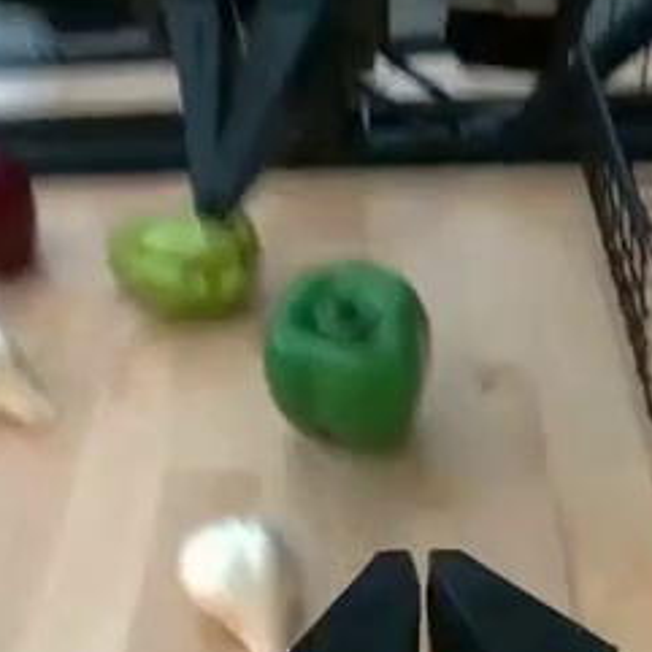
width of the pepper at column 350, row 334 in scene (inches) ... 2.9
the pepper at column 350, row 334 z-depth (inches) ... 15.4
